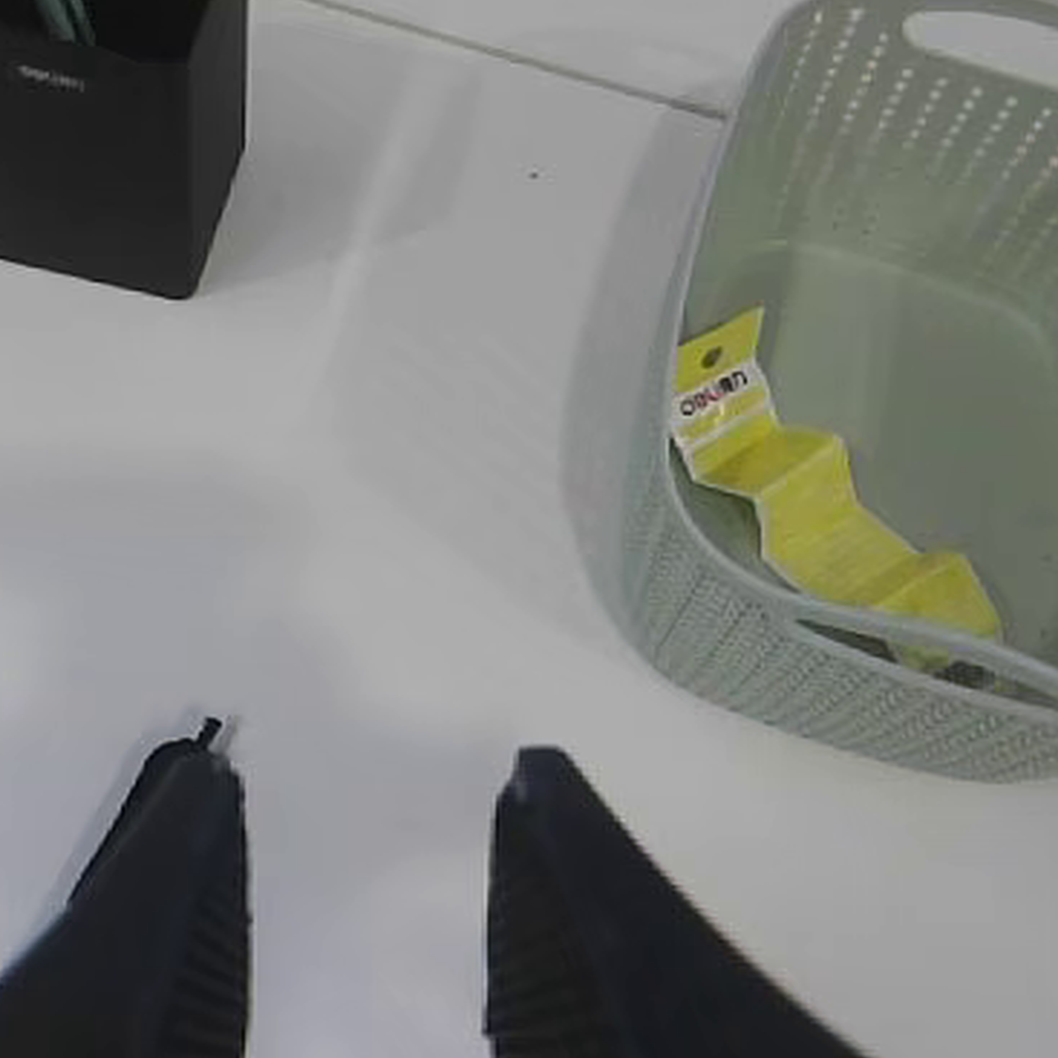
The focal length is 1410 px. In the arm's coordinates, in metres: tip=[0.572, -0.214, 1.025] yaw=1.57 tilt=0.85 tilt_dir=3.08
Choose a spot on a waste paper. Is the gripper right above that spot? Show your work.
Waste paper: at (825, 503)
Spot straight below the gripper: (275, 1014)
Error right in the picture ~ 0.162 m
Error up in the picture ~ 0.141 m
Picture right, in the arm's axes = (cos(yaw), sin(yaw)) = (cos(1.57), sin(1.57)) = (0.001, 1.000)
Picture up, in the arm's axes = (-sin(yaw), cos(yaw)) = (-1.000, 0.001)
Move = error right * picture right + error up * picture up = 0.162 * (0.001, 1.000) + 0.141 * (-1.000, 0.001) = (-0.141, 0.162) m
Target = tip + move = (0.572, -0.214) + (-0.141, 0.162) = (0.431, -0.052) m
Length of the move = sqrt((-0.141)**2 + 0.162**2) = 0.215 m
Lined up (within 0.02 m)? 0.215 >= 0.02, so no
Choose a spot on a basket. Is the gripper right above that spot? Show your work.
Basket: at (892, 701)
Spot straight below the gripper: (275, 1014)
Error right in the picture ~ 0.145 m
Error up in the picture ~ 0.065 m
Picture right, in the arm's axes = (cos(yaw), sin(yaw)) = (cos(1.57), sin(1.57)) = (0.001, 1.000)
Picture up, in the arm's axes = (-sin(yaw), cos(yaw)) = (-1.000, 0.001)
Move = error right * picture right + error up * picture up = 0.145 * (0.001, 1.000) + 0.065 * (-1.000, 0.001) = (-0.065, 0.145) m
Target = tip + move = (0.572, -0.214) + (-0.065, 0.145) = (0.507, -0.069) m
Length of the move = sqrt((-0.065)**2 + 0.145**2) = 0.159 m
Lined up (within 0.02 m)? 0.159 >= 0.02, so no
